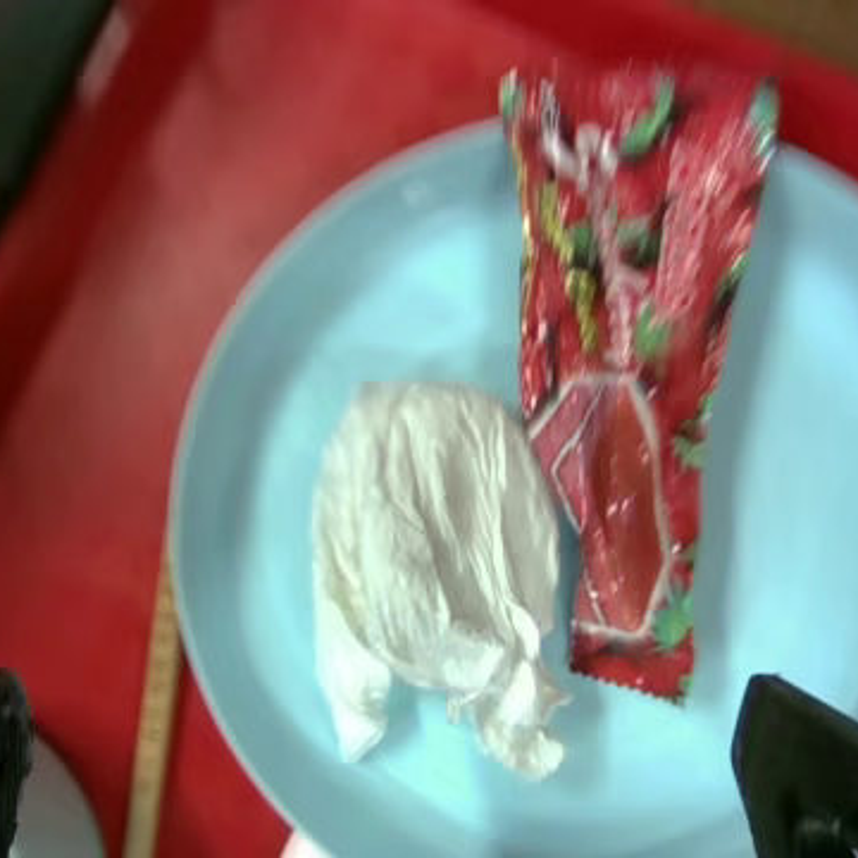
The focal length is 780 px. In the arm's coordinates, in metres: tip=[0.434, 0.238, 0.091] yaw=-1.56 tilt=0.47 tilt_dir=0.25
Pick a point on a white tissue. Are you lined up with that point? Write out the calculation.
White tissue: pixel (432, 508)
Where the gripper would land: (422, 603)
Offset right in the picture ~ 0.002 m
Offset up in the picture ~ 0.020 m
Picture right, in the arm's axes = (cos(yaw), sin(yaw)) = (cos(-1.56), sin(-1.56)) = (0.011, -1.000)
Picture up, in the arm's axes = (-sin(yaw), cos(yaw)) = (1.000, 0.011)
Move = offset right * picture right + offset up * picture up = 0.002 * (0.011, -1.000) + 0.020 * (1.000, 0.011) = (0.020, -0.002) m
Goal = tip + move = (0.434, 0.238) + (0.020, -0.002) = (0.454, 0.236) m
Length of the move = sqrt(0.020**2 + (-0.002)**2) = 0.02010 m
Lined up (within 0.02 m)? 0.02010 >= 0.02, so no
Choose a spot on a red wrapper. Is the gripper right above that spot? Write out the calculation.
Red wrapper: pixel (639, 144)
Where the gripper would land: (422, 603)
Offset right in the picture ~ 0.044 m
Offset up in the picture ~ 0.095 m
Picture right, in the arm's axes = (cos(yaw), sin(yaw)) = (cos(-1.56), sin(-1.56)) = (0.011, -1.000)
Picture up, in the arm's axes = (-sin(yaw), cos(yaw)) = (1.000, 0.011)
Move = offset right * picture right + offset up * picture up = 0.044 * (0.011, -1.000) + 0.095 * (1.000, 0.011) = (0.095, -0.043) m
Goal = tip + move = (0.434, 0.238) + (0.095, -0.043) = (0.529, 0.195) m
Length of the move = sqrt(0.095**2 + (-0.043)**2) = 0.104 m
Lined up (within 0.02 m)? 0.104 >= 0.02, so no
